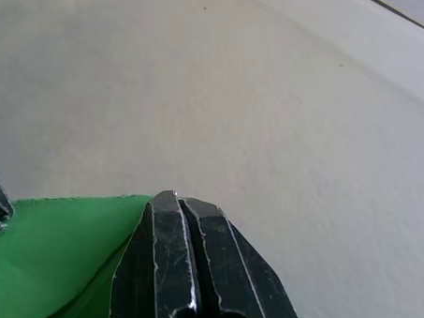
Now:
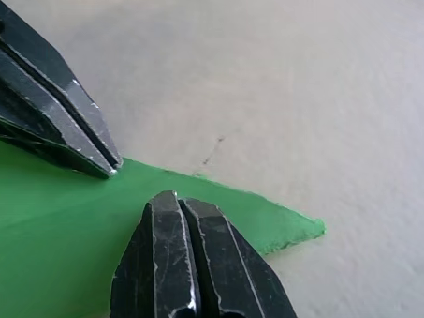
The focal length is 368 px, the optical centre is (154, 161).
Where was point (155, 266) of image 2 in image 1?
on the gripper
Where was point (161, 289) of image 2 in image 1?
on the gripper
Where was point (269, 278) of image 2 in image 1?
on the gripper
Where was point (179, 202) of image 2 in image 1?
on the gripper
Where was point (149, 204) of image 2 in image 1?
on the gripper
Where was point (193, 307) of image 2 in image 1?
on the gripper
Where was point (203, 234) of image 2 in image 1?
on the gripper
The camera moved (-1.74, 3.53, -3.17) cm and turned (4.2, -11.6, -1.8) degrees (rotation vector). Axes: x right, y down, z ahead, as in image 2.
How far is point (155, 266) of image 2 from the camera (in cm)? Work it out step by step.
Same point in image 1: it moves with the camera, so can't triangulate
Depth ≈ 6.5 cm
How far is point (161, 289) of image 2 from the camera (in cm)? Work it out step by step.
Same point in image 1: it moves with the camera, so can't triangulate
Depth ≈ 6.1 cm
